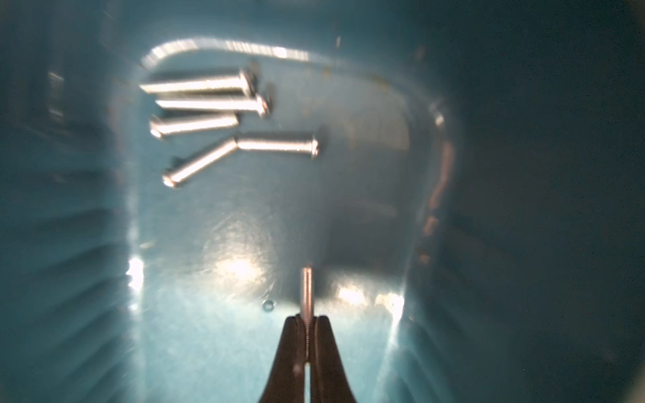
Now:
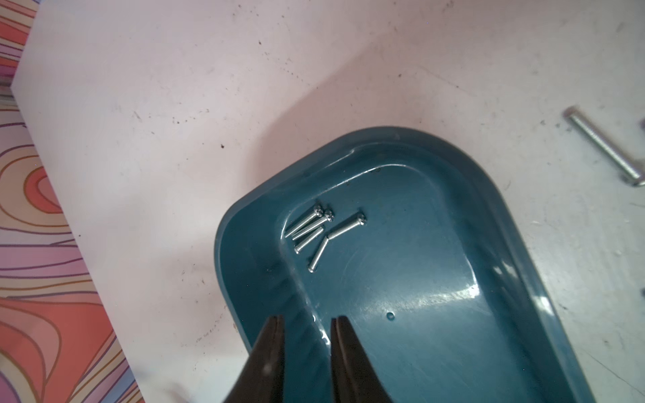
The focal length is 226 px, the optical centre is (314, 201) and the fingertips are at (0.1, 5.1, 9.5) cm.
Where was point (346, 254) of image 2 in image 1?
[250, 186]
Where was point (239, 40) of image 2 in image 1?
out of view
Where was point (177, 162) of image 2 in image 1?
out of view
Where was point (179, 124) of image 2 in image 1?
out of view
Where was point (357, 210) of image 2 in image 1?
[317, 128]
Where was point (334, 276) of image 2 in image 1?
[209, 212]
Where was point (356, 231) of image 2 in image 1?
[293, 158]
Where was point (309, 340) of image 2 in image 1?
[96, 302]
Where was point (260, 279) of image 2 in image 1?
[20, 132]
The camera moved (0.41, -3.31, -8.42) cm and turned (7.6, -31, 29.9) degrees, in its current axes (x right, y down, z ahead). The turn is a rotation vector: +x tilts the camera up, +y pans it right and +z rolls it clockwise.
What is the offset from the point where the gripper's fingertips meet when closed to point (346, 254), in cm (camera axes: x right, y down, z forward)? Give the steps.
Match in image 1: (250, 186)
Lens distortion: small, but non-square pixels can throw off triangulation
Depth by eye ~ 18.5 cm
Right of the camera ~ 2.6 cm
Down from the camera ~ 4.1 cm
Offset = (right, down, depth) - fingertips = (2.6, 4.1, 18.5) - (0.1, 5.1, 9.5) = (2.5, -1.0, 9.0) cm
Would the fingertips close on that exact spot? no
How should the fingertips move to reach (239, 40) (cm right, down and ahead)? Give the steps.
Match in image 1: out of view, so can't triangulate
Depth by eye ~ 19.1 cm
Right of the camera ~ -6.3 cm
Down from the camera ~ -12.7 cm
Offset = (right, down, depth) - fingertips = (-6.3, -12.7, 19.1) - (0.1, 5.1, 9.5) = (-6.4, -17.8, 9.6) cm
Would the fingertips close on that exact spot? no
